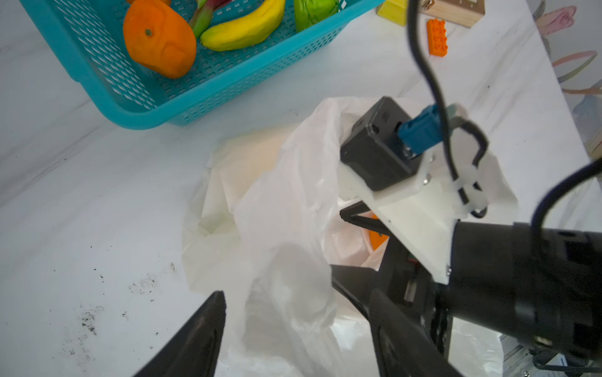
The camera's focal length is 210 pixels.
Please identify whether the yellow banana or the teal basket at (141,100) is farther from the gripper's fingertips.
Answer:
The yellow banana
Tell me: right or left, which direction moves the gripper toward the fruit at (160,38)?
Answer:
Left
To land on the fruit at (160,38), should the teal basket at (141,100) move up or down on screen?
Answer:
Up
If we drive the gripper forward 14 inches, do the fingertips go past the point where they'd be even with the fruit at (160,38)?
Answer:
Yep
